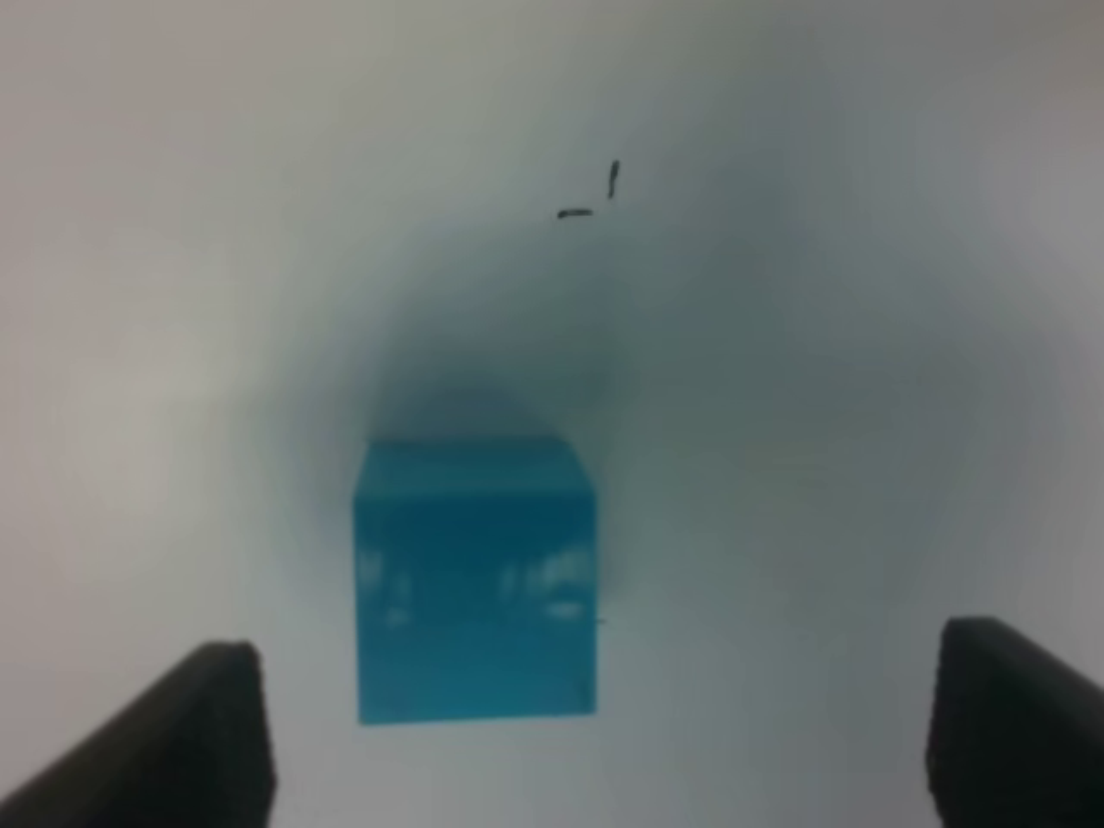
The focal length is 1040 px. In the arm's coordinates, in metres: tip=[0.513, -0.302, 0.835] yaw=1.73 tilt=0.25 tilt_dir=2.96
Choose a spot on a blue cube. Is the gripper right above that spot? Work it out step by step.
Blue cube: pixel (476, 578)
Spot straight below the gripper: (548, 556)
Gap right in the image ~ -0.012 m
Gap up in the image ~ -0.004 m
Image right, in the arm's axes = (cos(yaw), sin(yaw)) = (cos(1.73), sin(1.73)) = (-0.159, 0.987)
Image up, in the arm's axes = (-sin(yaw), cos(yaw)) = (-0.987, -0.159)
Move = gap right * image right + gap up * image up = -0.012 * (-0.159, 0.987) + (-0.004) * (-0.987, -0.159) = (0.006, -0.011) m
Goal = tip + move = (0.513, -0.302) + (0.006, -0.011) = (0.519, -0.313) m
Distance to move = sqrt(0.006**2 + (-0.011)**2) = 0.013 m
Lined up (within 0.02 m)? 0.013 < 0.02, so yes
